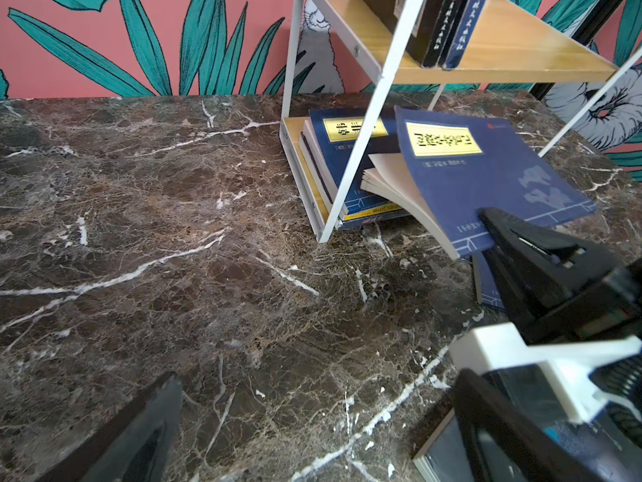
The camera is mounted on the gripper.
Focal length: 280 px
the navy book at (x=485, y=171) up/down offset (gripper frame):
up by 0.015 m
L/R offset to the navy book at (x=485, y=171):
right by 0.160 m
fingertips to the navy book at (x=485, y=171) along approach axis:
0.187 m
